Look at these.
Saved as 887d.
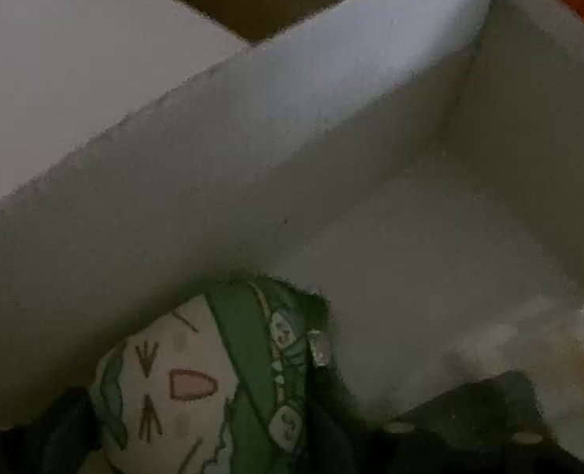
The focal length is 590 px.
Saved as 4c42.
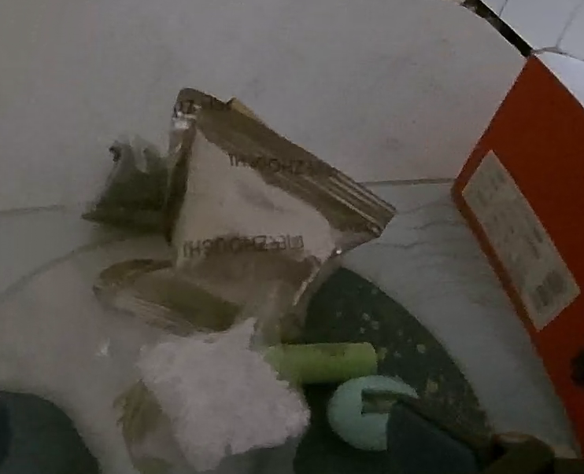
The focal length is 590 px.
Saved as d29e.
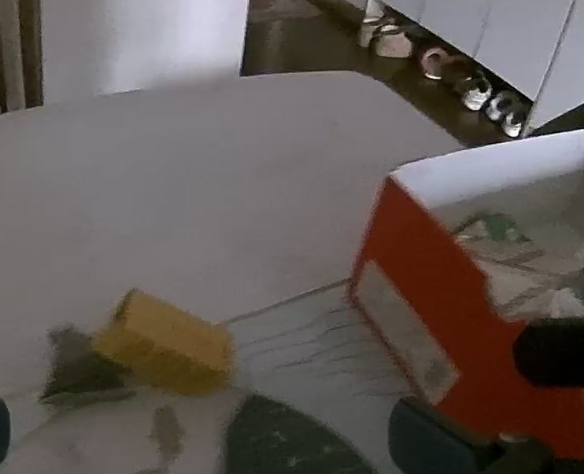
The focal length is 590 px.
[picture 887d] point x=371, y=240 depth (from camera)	0.22 m
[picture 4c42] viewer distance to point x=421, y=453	0.12 m
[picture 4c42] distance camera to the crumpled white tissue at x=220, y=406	0.19 m
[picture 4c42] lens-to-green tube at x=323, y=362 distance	0.23 m
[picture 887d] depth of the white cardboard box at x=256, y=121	0.14 m
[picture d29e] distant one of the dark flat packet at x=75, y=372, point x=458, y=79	point x=458, y=79
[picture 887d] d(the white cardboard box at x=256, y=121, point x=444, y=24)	0.08 m
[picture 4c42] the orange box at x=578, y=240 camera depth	0.27 m
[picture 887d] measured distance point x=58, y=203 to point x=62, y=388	0.08 m
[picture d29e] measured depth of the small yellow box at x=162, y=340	0.29 m
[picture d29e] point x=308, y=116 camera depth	0.57 m
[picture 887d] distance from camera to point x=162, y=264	0.16 m
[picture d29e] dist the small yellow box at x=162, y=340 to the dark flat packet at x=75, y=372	0.06 m
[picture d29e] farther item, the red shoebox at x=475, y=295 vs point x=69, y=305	point x=69, y=305
